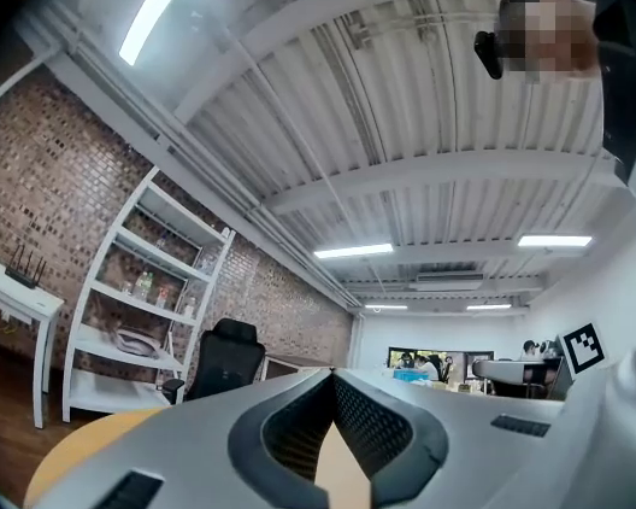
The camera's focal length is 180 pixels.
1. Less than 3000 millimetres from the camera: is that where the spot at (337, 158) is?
yes
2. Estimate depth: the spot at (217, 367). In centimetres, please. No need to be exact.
Roughly 110 centimetres.
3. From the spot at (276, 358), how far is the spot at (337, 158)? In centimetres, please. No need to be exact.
It comes to 296 centimetres.
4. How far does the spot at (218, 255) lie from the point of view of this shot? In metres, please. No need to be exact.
Estimated at 2.30 metres.
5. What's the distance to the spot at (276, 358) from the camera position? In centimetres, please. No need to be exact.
About 263 centimetres from the camera.
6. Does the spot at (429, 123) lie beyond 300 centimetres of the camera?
no
